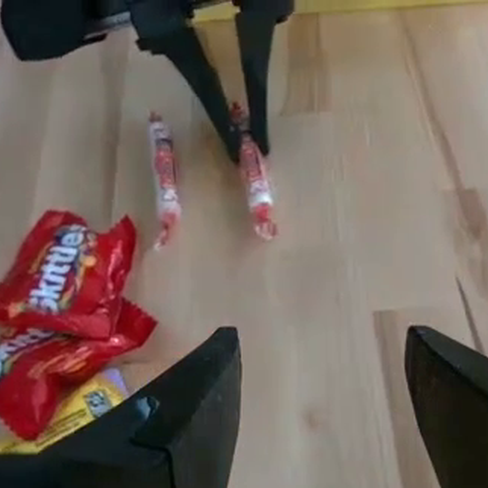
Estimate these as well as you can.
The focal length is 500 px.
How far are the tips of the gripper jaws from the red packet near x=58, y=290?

The red packet near x=58, y=290 is 6.6 in away.

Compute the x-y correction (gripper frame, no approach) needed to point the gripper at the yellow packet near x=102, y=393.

Shift 3.7 in left and 2.8 in down.

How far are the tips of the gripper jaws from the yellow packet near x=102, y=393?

The yellow packet near x=102, y=393 is 5.8 in away.

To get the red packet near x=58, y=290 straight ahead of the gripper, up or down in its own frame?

The gripper should go down.

